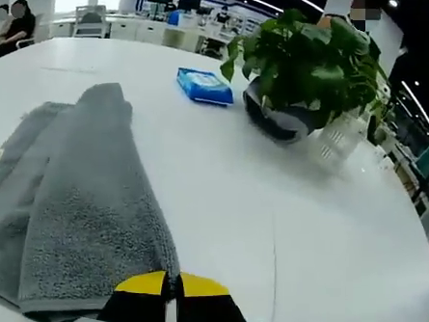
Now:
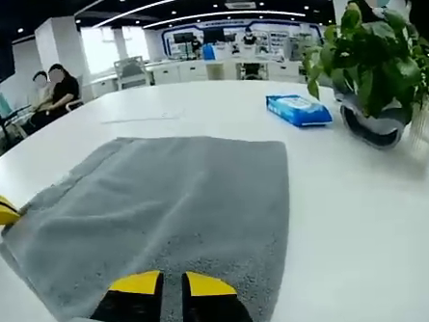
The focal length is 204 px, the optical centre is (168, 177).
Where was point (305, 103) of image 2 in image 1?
[212, 81]
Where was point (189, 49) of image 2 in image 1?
[160, 10]
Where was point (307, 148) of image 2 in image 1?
[183, 120]
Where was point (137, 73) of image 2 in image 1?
[96, 22]
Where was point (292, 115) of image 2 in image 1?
[190, 88]
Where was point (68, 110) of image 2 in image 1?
[17, 47]
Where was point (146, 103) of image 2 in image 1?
[76, 54]
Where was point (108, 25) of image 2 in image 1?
out of view
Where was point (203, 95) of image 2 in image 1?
[130, 56]
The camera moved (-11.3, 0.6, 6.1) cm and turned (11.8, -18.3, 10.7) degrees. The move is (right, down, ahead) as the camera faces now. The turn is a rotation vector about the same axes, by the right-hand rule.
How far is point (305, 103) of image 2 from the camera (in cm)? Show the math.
In image 1: (212, 81)
Lens distortion: too large to triangulate
Depth ≈ 38.9 cm
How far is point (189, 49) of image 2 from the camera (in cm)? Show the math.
In image 1: (160, 10)
Lens distortion: too large to triangulate
Depth ≈ 473.1 cm
